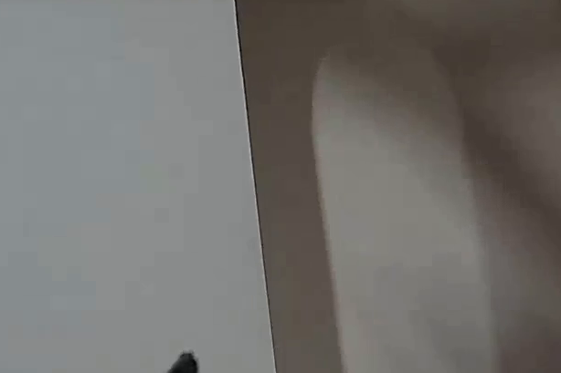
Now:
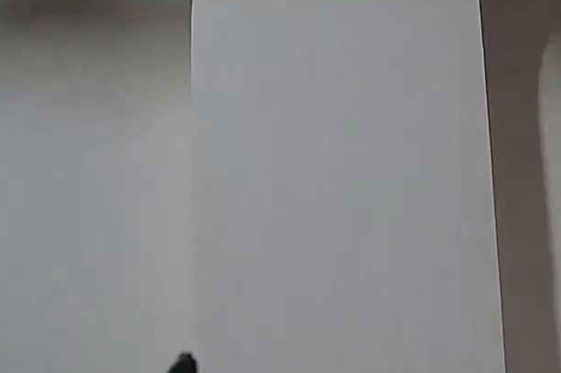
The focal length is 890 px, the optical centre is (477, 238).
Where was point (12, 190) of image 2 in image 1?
out of view
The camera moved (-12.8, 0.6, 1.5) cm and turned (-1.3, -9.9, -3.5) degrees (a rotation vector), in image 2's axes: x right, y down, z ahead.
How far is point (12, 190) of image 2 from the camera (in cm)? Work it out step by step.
Same point in image 1: out of view, so can't triangulate
Estimated depth ~ 152.8 cm
